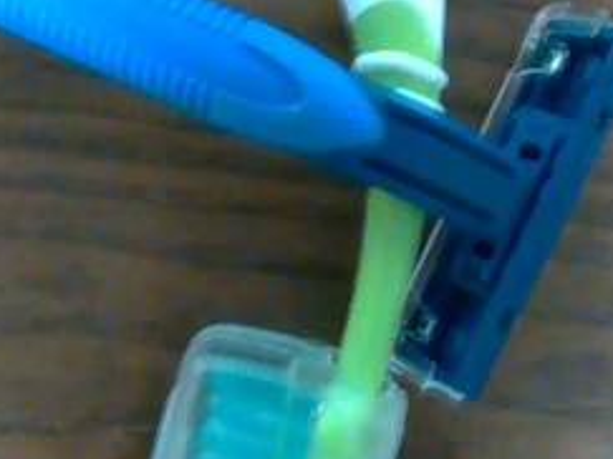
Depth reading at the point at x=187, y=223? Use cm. 9.4
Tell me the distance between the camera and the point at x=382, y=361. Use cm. 8.3
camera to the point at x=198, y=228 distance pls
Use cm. 9.4
